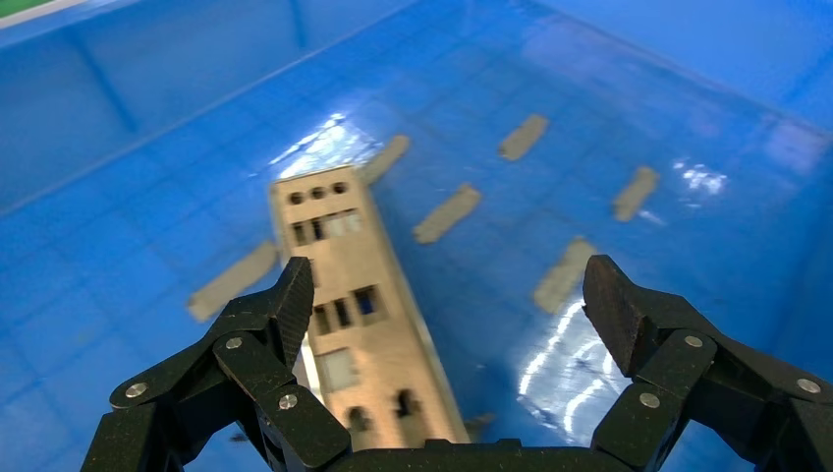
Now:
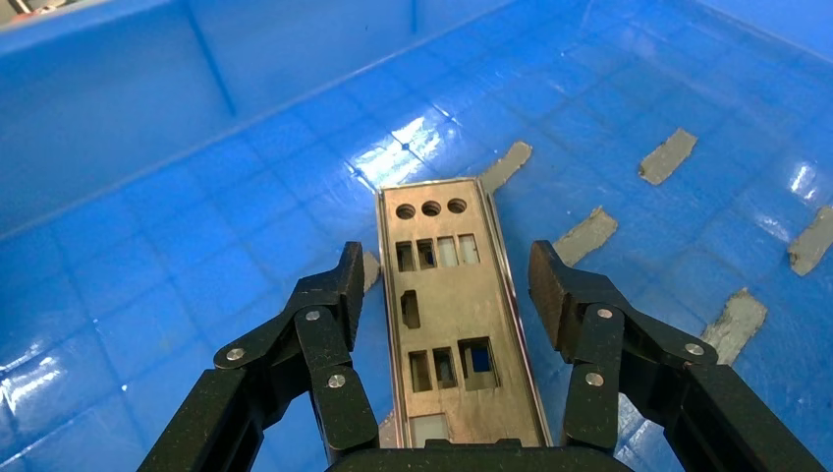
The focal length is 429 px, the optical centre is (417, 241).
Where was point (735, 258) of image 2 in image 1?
[574, 213]
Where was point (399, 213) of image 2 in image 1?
[291, 200]
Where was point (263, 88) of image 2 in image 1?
[161, 105]
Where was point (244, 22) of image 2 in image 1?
[132, 46]
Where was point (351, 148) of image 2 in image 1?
[249, 153]
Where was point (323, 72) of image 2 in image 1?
[218, 87]
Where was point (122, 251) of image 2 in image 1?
[30, 264]
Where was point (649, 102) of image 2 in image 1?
[510, 94]
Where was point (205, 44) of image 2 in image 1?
[96, 68]
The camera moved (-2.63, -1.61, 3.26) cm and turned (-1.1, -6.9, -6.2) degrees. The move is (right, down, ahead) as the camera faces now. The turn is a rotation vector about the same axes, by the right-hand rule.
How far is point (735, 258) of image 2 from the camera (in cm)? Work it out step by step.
In image 1: (574, 213)
Lens distortion: small
Corrected for the turn = (574, 213) rotated by (1.1, 6.9, 6.2) degrees = (638, 224)
Parallax in x = 638 − 735 = -97 px
Pixels from centre = 638 − 417 = 221 px
Depth = (focal length × move right − pixels from centre × move ahead) / parallax = (429 × (-2.63) − 221 × 3.26) / (-97) = (-1128.27 − 720.46) / (-97) = -1848.73 / (-97) = 19.1 cm
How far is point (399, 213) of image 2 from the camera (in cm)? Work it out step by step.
In image 1: (291, 200)
Lens distortion: small
Corrected for the turn = (291, 200) rotated by (1.1, 6.9, 6.2) degrees = (351, 183)
Parallax in x = 351 − 399 = -48 px
Pixels from centre = 351 − 417 = -66 px
Depth = (focal length × move right − pixels from centre × move ahead) / parallax = (429 × (-2.63) − (-66) × 3.26) / (-48) = (-1128.27 − (-215.16)) / (-48) = -913.11 / (-48) = 19.0 cm
